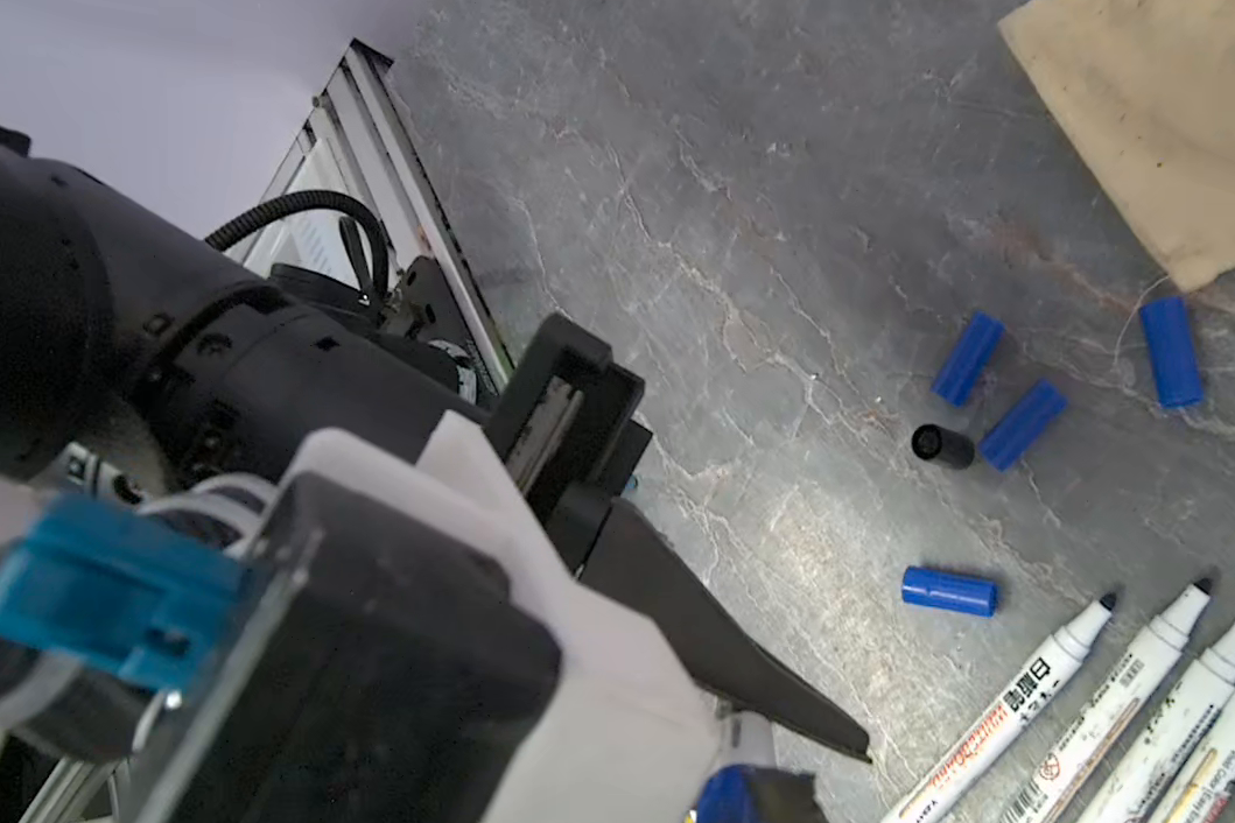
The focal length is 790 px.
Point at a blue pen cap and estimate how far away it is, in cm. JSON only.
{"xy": [1165, 321], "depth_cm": 26.7}
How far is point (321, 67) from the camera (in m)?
0.61
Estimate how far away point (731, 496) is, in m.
0.37
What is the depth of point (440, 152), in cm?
53.8
